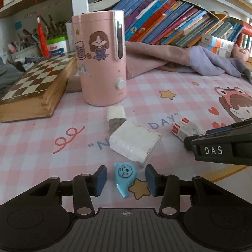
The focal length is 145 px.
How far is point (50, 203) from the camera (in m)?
0.060
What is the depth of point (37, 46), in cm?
42.9
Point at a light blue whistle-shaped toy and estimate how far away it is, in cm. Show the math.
Position in the image: (124, 175)
Endpoints: (114, 180), (134, 180)
Size in pixels = 134 - 114 = 20 px
Physical size: about 2.2 cm
Distance from the camera = focal length * physical size / size in pixels = 145 * 2.2 / 20 = 15.9 cm
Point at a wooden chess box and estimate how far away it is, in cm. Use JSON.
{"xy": [35, 83], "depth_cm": 24.1}
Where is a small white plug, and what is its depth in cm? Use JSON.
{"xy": [116, 116], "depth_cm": 19.8}
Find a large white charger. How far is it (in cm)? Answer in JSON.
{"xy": [136, 143], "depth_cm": 16.9}
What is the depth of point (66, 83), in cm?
29.9
